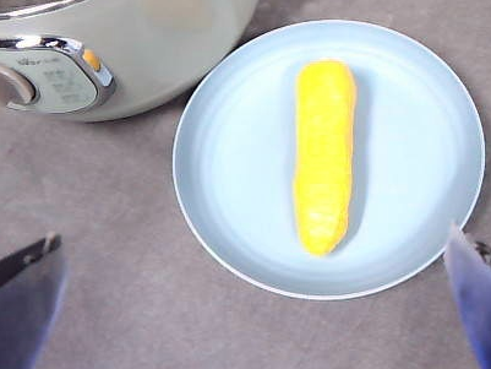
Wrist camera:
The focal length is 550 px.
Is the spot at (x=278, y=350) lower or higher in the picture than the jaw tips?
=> The spot at (x=278, y=350) is lower in the picture.
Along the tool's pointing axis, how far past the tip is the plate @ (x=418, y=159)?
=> Roughly 219 mm ahead of the tips.
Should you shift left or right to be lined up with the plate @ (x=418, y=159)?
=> Right, I think.
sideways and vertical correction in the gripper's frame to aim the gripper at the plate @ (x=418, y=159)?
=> It's 104 mm right and 69 mm down.
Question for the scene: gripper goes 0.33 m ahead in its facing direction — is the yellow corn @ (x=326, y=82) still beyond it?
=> no
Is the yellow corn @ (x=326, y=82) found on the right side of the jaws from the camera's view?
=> yes
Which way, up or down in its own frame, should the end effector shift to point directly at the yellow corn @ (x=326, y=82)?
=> Shift down.
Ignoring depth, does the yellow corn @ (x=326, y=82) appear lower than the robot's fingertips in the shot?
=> No.
